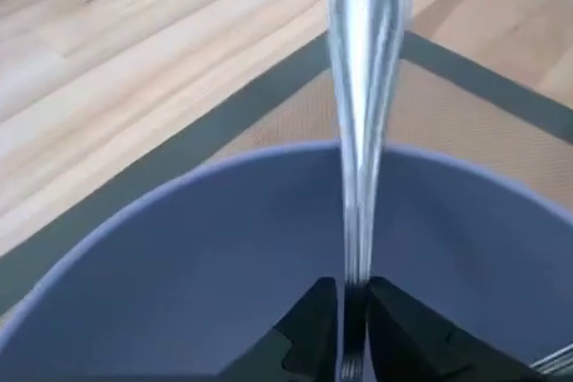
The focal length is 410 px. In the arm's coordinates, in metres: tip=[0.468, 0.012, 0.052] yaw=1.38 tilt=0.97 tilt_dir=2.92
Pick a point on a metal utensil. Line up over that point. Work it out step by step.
Metal utensil: at (353, 148)
Going straight down, the gripper lands at: (354, 298)
Gap right in the image ≈ -0.003 m
Gap up in the image ≈ 0.029 m
Image right, in the arm's axes = (cos(yaw), sin(yaw)) = (cos(1.38), sin(1.38)) = (0.190, 0.982)
Image up, in the arm's axes = (-sin(yaw), cos(yaw)) = (-0.982, 0.190)
Move = gap right * image right + gap up * image up = -0.003 * (0.190, 0.982) + 0.029 * (-0.982, 0.190) = (-0.029, 0.003) m
Target = tip + move = (0.468, 0.012) + (-0.029, 0.003) = (0.439, 0.015) m
Distance to move = sqrt((-0.029)^2 + 0.003^2) = 0.029 m
Lined up to begin with (within 0.02 m)? 0.029 >= 0.02, so no
